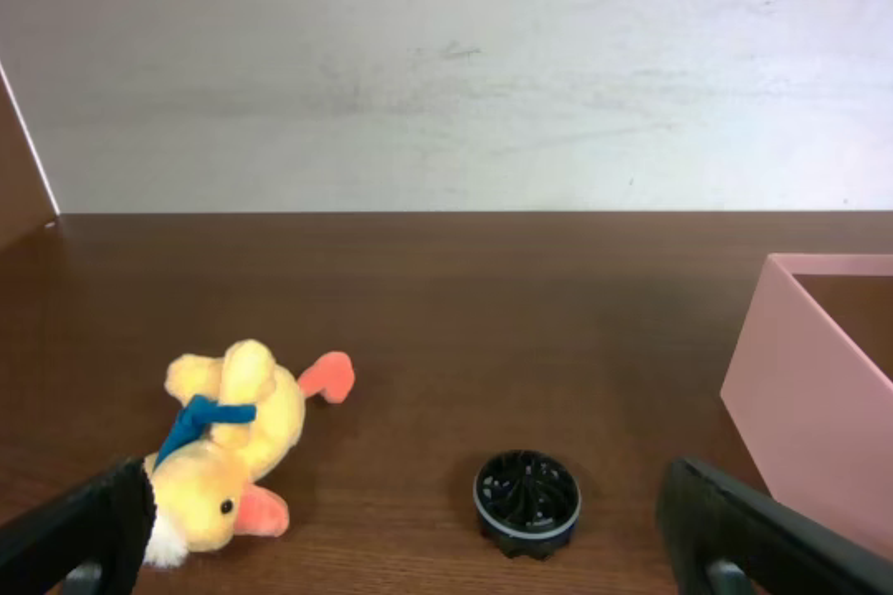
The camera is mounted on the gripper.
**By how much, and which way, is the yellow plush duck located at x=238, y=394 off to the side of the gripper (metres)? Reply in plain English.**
Relative to the jaws, the side-to-side position of the yellow plush duck located at x=238, y=394 is 0.09 metres to the left.

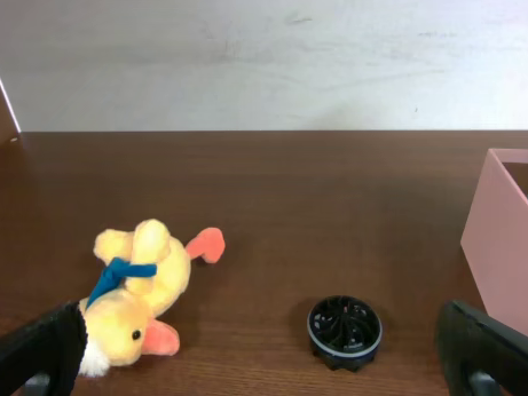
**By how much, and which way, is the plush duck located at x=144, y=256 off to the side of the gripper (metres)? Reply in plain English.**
Relative to the jaws, the side-to-side position of the plush duck located at x=144, y=256 is 0.09 metres to the left.

